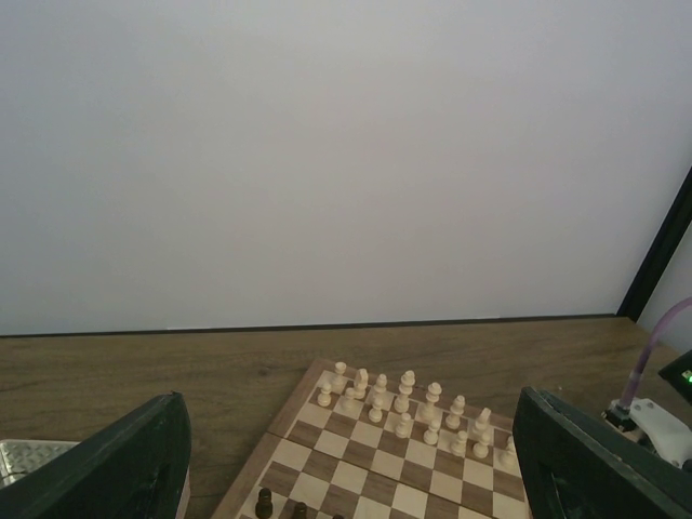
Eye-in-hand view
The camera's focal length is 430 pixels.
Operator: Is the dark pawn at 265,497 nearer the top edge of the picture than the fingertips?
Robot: no
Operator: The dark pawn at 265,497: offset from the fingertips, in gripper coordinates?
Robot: left: 7 cm, then down: 26 cm, then forward: 17 cm
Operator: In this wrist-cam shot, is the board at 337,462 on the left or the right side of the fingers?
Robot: left
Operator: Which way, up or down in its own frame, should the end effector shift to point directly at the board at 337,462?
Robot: down
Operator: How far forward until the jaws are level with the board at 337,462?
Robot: roughly 23 cm
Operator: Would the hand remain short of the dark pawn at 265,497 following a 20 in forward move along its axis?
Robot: no
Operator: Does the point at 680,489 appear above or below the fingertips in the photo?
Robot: below
